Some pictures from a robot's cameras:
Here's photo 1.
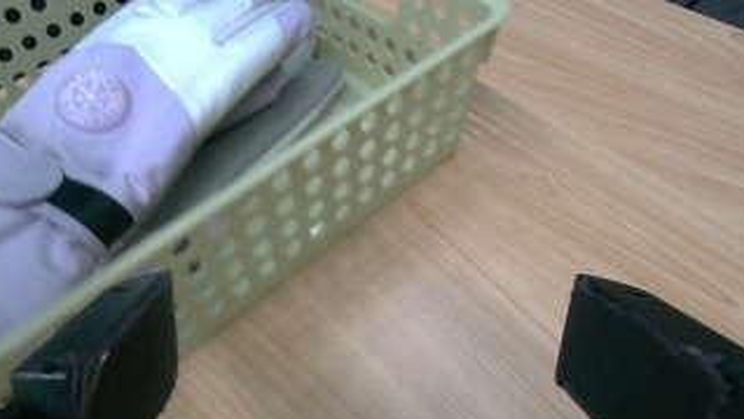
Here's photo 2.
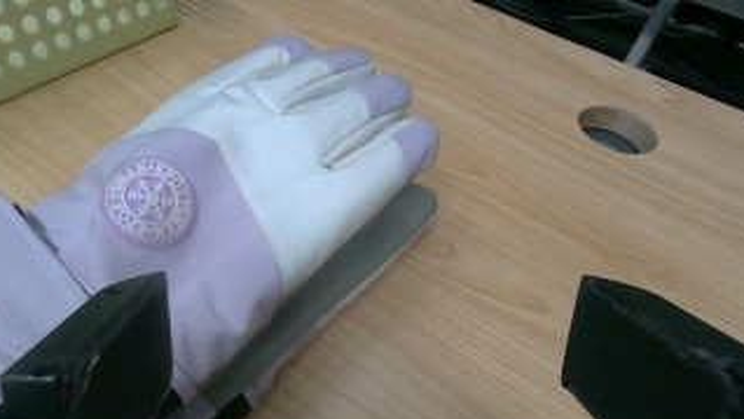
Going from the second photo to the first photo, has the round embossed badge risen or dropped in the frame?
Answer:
risen
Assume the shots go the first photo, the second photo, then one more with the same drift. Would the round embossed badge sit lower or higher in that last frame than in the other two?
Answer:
lower
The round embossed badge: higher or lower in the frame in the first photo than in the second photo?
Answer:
higher
